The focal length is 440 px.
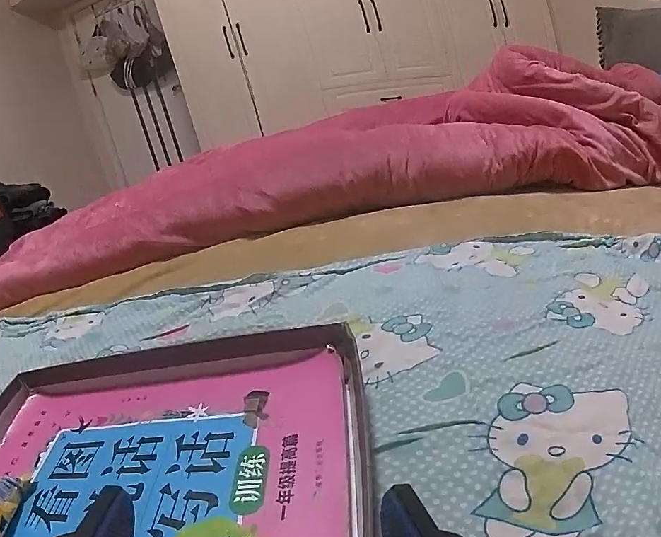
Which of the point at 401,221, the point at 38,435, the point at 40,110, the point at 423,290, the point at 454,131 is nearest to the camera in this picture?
the point at 38,435

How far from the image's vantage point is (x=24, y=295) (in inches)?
23.37

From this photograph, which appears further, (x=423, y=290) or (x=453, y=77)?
(x=453, y=77)

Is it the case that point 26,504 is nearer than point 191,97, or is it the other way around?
point 26,504

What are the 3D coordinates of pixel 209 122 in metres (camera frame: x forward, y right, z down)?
(2.526, -0.699, -0.938)

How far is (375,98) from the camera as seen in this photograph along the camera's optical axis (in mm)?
2505

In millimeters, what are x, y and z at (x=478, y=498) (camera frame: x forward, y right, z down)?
(186, 78, 108)

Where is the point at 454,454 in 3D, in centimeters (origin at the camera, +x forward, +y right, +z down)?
(21.3, 7.0, 9.6)

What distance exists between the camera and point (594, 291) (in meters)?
0.34

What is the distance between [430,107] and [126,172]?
9.168 ft

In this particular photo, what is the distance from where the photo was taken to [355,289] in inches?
15.99

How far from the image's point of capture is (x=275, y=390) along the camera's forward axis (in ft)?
0.94

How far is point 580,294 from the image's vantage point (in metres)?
0.34

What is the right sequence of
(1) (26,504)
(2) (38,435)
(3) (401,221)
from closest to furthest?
1. (1) (26,504)
2. (2) (38,435)
3. (3) (401,221)

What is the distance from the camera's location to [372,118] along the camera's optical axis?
1.22m

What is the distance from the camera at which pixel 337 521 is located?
18.2 centimetres

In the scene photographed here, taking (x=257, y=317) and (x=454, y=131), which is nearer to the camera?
(x=257, y=317)

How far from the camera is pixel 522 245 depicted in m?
0.45

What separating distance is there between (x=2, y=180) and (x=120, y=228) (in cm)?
204.9

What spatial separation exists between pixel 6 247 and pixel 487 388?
6.714 feet

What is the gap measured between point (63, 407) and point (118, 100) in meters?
3.35

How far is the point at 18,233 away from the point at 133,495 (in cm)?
205.8

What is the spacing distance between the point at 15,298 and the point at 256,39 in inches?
88.67
